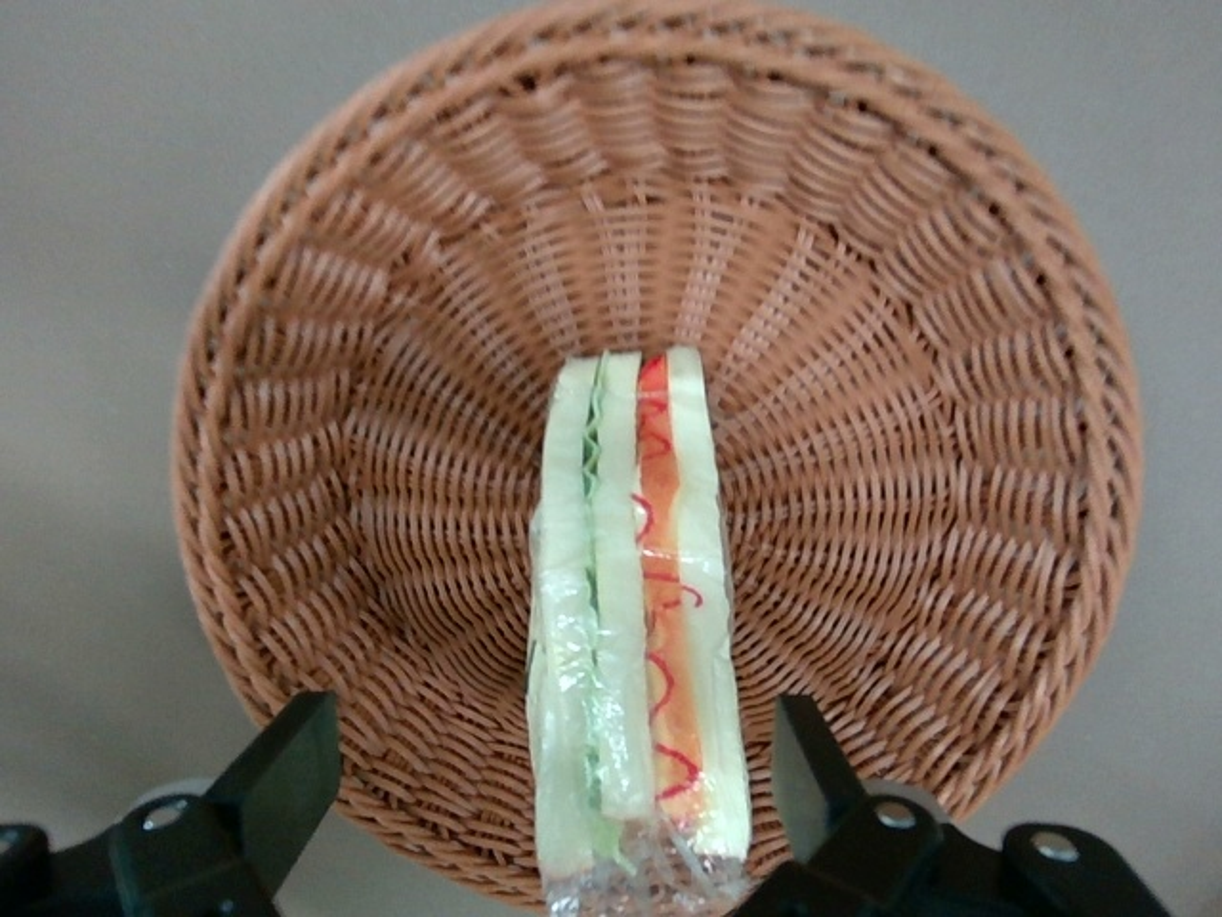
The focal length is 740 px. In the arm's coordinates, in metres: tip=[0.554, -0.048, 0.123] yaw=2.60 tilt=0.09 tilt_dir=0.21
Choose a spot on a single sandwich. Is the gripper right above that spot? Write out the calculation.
Single sandwich: pixel (629, 629)
Spot straight below the gripper: (568, 675)
Error right in the image ≈ 0.014 m
Error up in the image ≈ 0.007 m
Image right, in the arm's axes = (cos(yaw), sin(yaw)) = (cos(2.60), sin(2.60)) = (-0.857, 0.516)
Image up, in the arm's axes = (-sin(yaw), cos(yaw)) = (-0.516, -0.857)
Move = error right × image right + error up × image up = 0.014 × (-0.857, 0.516) + 0.007 × (-0.516, -0.857) = (-0.016, 0.001) m
New position = tip + move = (0.554, -0.048) + (-0.016, 0.001) = (0.538, -0.047) m
Length of the move = √((-0.016)² + 0.001²) = 0.016 m
Lined up (within 0.02 m)? 0.016 < 0.02, so yes
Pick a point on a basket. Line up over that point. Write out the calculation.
Basket: pixel (380, 381)
Spot straight below the gripper: (568, 675)
Error right in the image ≈ -0.078 m
Error up in the image ≈ 0.060 m
Image right, in the arm's axes = (cos(yaw), sin(yaw)) = (cos(2.60), sin(2.60)) = (-0.857, 0.516)
Image up, in the arm's axes = (-sin(yaw), cos(yaw)) = (-0.516, -0.857)
Move = error right × image right + error up × image up = -0.078 × (-0.857, 0.516) + 0.060 × (-0.516, -0.857) = (0.036, -0.092) m
New position = tip + move = (0.554, -0.048) + (0.036, -0.092) = (0.590, -0.140) m
Length of the move = √(0.036² + (-0.092)²) = 0.099 m
Lined up before the move (within 0.02 m)? 0.099 ≥ 0.02, so no
